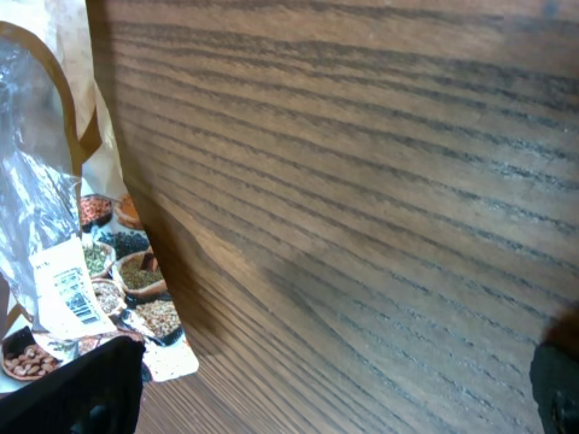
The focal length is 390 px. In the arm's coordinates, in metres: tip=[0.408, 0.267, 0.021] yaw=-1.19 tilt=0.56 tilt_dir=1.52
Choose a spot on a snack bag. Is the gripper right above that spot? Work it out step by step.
Snack bag: at (58, 227)
Spot straight below the gripper: (390, 316)
Gap right in the image ~ -0.130 m
Gap up in the image ~ 0.017 m
Image right, in the arm's axes = (cos(yaw), sin(yaw)) = (cos(-1.19), sin(-1.19)) = (0.372, -0.928)
Image up, in the arm's axes = (-sin(yaw), cos(yaw)) = (0.928, 0.372)
Move = gap right * image right + gap up * image up = -0.130 * (0.372, -0.928) + 0.017 * (0.928, 0.372) = (-0.033, 0.127) m
New position = tip + move = (0.408, 0.267) + (-0.033, 0.127) = (0.375, 0.394) m
Distance to move = sqrt((-0.033)**2 + 0.127**2) = 0.131 m
Lined up (within 0.02 m)? 0.131 >= 0.02, so no
